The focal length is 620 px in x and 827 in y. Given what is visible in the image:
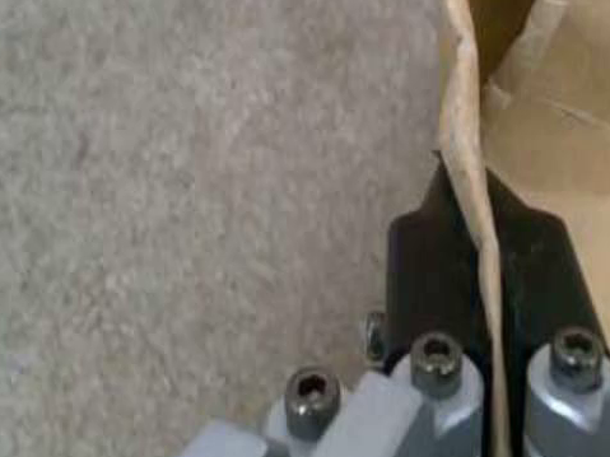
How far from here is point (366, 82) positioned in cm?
16.8

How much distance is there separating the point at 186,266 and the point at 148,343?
1.6cm

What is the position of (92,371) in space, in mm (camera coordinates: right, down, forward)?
(-48, 25, 156)

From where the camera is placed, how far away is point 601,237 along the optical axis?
0.146m

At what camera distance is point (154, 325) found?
0.158 metres

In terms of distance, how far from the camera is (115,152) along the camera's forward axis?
17.0cm

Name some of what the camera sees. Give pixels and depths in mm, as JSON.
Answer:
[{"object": "brown paper scrap", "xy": [587, 125], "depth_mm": 148}]

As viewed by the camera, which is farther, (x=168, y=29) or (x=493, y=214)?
(x=168, y=29)

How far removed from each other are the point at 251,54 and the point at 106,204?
47mm

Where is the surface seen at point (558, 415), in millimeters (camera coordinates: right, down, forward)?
(36, 20, 84)

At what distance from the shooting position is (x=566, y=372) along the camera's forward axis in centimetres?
8.6

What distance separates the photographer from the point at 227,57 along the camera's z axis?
0.174 meters

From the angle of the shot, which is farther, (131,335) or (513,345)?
(131,335)

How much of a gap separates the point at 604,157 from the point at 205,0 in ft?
0.370

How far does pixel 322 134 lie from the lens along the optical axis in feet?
0.543

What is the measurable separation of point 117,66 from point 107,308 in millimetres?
50

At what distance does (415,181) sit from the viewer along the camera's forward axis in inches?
6.28
